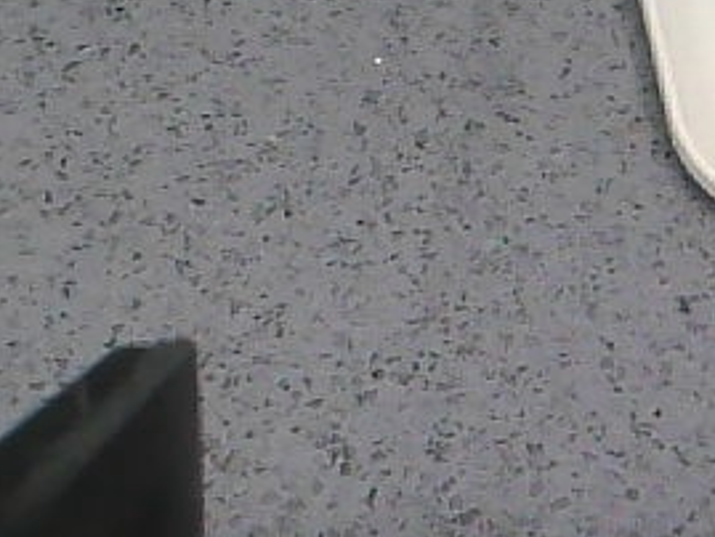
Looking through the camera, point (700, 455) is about 282 mm away.
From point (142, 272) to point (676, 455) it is 125 mm.
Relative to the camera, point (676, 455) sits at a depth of 282 mm.
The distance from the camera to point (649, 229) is 310 mm.
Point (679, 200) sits 314 mm from the camera.
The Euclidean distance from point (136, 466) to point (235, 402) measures 186 mm.
